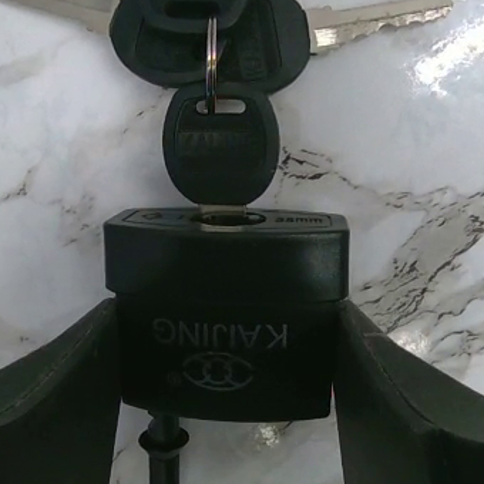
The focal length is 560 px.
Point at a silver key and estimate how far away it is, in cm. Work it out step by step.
Location: (333, 27)
Edge pixels: (310, 32), (450, 8)
Apparent span = sqrt((450 - 310)**2 + (32 - 8)**2) = 142 px
True span ~ 3.6 cm
Depth = focal length * true span / apparent span = 560 * 3.6 / 142 = 14.2 cm
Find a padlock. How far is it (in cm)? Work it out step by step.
Location: (229, 298)
Edge pixels: (117, 314), (338, 314)
Apparent span = 338 - 117 = 221 px
True span ~ 5.2 cm
Depth = focal length * true span / apparent span = 560 * 5.2 / 221 = 13.2 cm
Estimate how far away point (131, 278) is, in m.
0.130
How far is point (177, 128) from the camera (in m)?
0.130
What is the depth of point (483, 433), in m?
0.065
